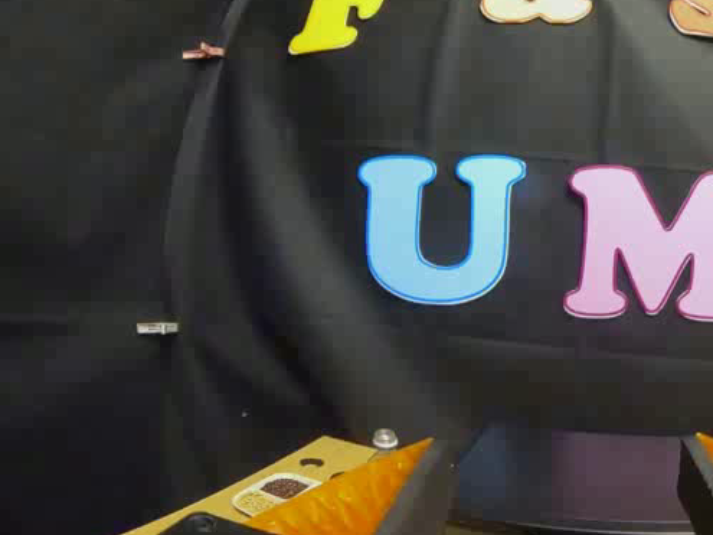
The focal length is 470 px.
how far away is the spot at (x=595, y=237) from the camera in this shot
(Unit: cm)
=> Close to 74.5cm.
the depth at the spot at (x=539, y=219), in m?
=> Estimated at 0.790m.
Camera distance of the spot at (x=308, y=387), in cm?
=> It's about 97.4cm away.
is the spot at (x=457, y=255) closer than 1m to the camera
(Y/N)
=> Y.
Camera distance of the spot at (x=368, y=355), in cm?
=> The camera is 91.8cm from the spot at (x=368, y=355).
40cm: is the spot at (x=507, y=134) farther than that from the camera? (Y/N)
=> Y.
